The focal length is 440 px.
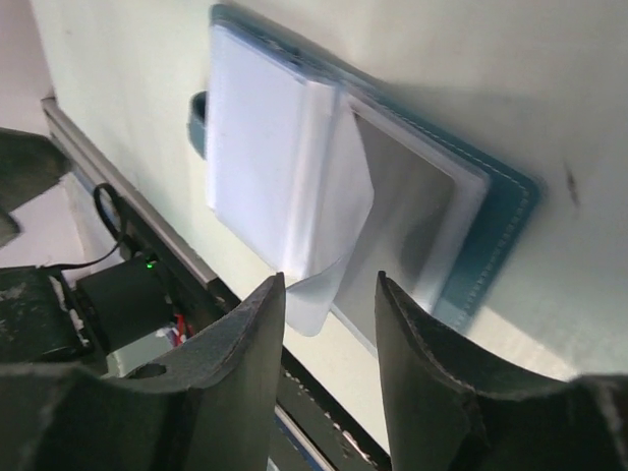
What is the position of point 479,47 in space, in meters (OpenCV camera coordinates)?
(0.044, -0.050, 0.114)

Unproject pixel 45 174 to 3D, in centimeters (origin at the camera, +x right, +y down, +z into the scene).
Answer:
(-8.6, -2.0, 14.3)

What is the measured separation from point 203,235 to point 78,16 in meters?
0.197

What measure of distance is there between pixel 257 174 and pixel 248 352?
0.403ft

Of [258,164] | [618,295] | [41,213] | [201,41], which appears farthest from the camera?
[41,213]

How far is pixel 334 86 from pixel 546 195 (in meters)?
0.078

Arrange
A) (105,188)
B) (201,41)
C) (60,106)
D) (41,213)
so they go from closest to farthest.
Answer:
(201,41) → (105,188) → (60,106) → (41,213)

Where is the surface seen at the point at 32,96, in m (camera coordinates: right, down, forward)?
(-0.324, -0.161, 0.516)

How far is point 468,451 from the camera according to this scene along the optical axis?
55 mm

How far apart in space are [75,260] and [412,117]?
0.671 metres

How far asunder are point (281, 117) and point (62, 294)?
240 mm

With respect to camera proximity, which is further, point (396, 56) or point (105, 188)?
point (105, 188)

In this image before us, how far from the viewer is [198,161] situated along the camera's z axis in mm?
266

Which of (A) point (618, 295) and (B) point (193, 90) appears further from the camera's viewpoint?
(B) point (193, 90)

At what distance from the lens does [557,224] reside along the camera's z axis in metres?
0.114

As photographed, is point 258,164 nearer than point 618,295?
No

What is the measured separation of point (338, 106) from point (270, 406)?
0.099 metres

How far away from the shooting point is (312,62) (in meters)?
0.161

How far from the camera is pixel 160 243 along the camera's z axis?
1.140 ft

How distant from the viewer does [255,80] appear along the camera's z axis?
0.572ft

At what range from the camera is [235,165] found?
20.6 centimetres

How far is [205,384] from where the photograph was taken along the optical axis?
0.212ft

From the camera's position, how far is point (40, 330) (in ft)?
0.940
